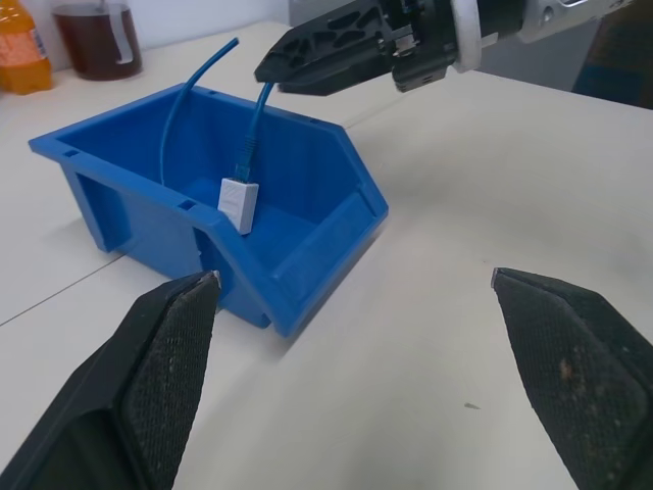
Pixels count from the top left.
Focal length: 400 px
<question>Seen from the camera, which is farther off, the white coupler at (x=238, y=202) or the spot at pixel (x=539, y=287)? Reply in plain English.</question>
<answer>I think the white coupler at (x=238, y=202).</answer>
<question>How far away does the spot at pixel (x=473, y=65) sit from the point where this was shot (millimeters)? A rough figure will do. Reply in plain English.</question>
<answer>The spot at pixel (x=473, y=65) sits about 200 mm away.</answer>
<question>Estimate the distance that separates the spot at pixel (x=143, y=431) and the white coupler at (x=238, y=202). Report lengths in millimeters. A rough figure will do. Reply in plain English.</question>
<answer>About 224 mm, straight-line.</answer>
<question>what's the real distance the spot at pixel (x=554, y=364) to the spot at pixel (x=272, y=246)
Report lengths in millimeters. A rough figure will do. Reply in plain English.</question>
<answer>It comes to 220 mm.</answer>
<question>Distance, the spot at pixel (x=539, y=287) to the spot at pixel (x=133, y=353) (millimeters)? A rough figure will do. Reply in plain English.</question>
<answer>That's roughly 78 mm.</answer>
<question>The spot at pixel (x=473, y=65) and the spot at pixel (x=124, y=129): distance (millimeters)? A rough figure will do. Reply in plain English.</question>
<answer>About 211 mm, straight-line.</answer>
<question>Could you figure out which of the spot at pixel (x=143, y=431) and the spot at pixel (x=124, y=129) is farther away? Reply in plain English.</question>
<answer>I think the spot at pixel (x=124, y=129).</answer>
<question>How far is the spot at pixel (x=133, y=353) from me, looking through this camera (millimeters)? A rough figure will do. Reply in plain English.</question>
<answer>It's roughly 64 mm from the lens.</answer>
